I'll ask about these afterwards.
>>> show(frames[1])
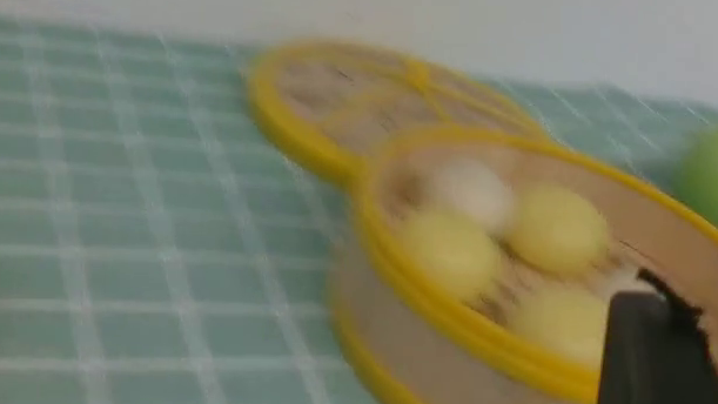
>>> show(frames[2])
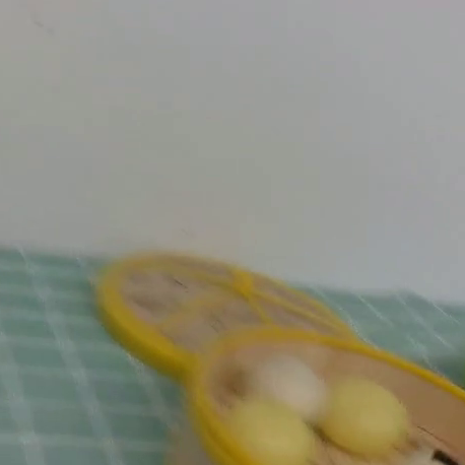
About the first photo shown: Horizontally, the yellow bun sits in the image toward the right.
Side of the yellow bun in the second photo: right.
